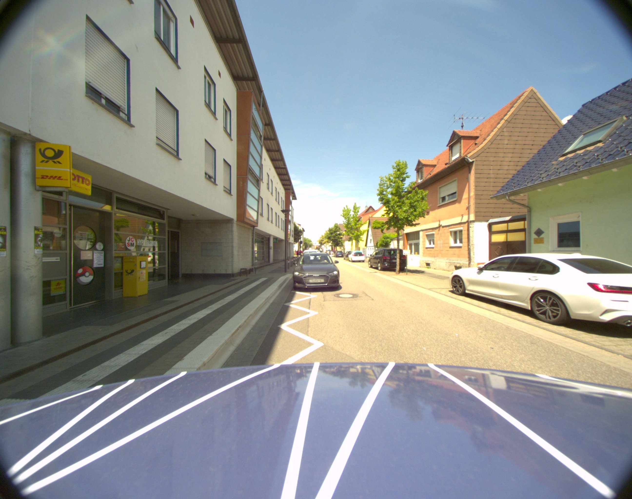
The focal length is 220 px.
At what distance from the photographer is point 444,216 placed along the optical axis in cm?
1583

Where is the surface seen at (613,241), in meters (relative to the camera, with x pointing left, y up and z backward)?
(-9.37, 0.34, -7.01)

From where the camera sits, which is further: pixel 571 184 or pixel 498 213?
pixel 498 213

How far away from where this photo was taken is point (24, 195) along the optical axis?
10.8ft

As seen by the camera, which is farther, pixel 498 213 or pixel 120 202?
pixel 498 213

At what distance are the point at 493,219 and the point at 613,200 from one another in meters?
5.95

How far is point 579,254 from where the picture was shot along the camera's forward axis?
26.3 ft

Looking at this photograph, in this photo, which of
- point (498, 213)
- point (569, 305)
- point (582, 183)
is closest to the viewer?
point (569, 305)

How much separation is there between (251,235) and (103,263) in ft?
29.1

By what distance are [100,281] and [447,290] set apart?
38.6ft

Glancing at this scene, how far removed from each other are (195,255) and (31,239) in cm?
829

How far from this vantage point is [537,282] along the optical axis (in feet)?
16.1

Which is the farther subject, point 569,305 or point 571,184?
point 571,184

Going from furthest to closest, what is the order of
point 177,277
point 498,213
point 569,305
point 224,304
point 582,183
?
point 498,213, point 177,277, point 582,183, point 224,304, point 569,305

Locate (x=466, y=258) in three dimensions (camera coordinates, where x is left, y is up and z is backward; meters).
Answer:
(-9.22, -0.40, -13.75)

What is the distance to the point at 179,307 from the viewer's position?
594 centimetres

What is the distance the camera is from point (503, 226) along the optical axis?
12.2 m

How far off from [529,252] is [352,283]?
7.73 m

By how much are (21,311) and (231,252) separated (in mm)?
8187

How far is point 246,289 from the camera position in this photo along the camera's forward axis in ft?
29.4

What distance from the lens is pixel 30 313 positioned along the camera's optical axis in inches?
131

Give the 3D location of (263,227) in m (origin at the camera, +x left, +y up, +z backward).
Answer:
(4.37, 1.95, -17.94)

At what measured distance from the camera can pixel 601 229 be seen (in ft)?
24.0
